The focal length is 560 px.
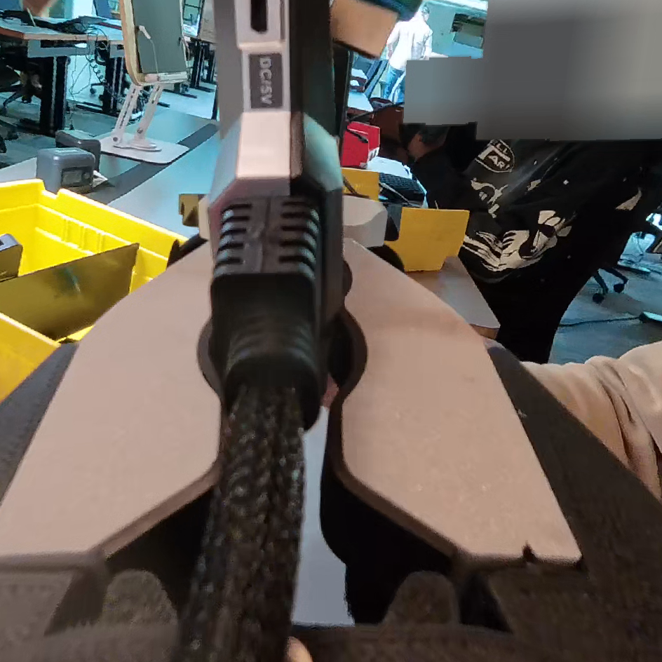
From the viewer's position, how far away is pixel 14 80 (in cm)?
329.3

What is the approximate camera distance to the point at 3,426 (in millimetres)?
76

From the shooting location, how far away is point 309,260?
82 millimetres

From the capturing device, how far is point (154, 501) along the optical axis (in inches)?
2.71

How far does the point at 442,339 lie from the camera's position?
0.10 meters

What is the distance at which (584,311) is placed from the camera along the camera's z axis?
3203 mm

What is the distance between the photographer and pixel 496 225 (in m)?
1.05

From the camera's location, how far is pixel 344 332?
3.94 inches

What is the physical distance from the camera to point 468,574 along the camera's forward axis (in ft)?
0.22

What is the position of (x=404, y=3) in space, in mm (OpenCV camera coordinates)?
(18, -83, 137)
